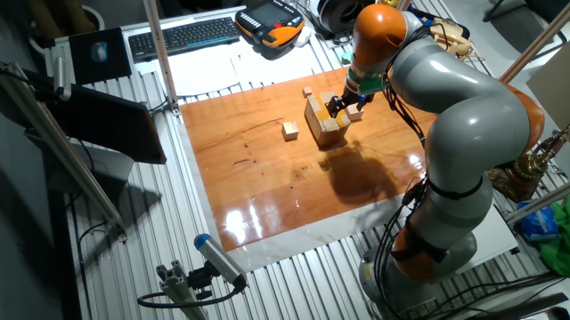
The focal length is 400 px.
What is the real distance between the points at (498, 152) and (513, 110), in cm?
7.8
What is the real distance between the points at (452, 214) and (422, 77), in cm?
29.2
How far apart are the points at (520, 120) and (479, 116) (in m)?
0.07
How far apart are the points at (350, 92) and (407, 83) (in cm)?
35.6
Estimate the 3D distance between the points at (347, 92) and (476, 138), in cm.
56.4
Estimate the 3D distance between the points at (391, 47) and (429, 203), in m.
0.39
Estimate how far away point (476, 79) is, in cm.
79.5
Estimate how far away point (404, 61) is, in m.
0.87
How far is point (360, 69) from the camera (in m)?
1.09
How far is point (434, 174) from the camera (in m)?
0.79
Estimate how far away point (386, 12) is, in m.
0.95
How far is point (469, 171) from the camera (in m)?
0.73
